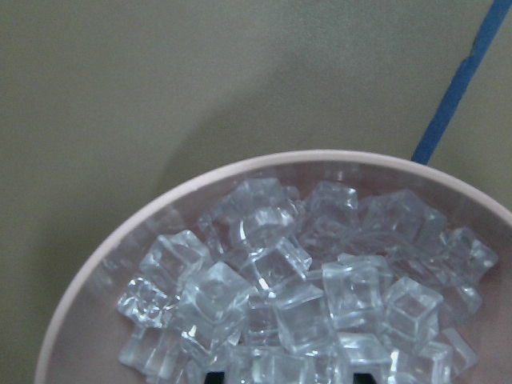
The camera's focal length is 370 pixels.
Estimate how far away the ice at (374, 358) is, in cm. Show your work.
Physical span ~ 1.9 cm
Endpoints: (348, 358), (390, 358)
Span in pixels = 390 - 348 = 42 px
Depth = focal length * physical span / span in pixels = 370 * 1.9 / 42 = 16.7 cm
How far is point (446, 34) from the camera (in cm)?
20.7
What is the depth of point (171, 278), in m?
0.165
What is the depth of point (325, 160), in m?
0.116
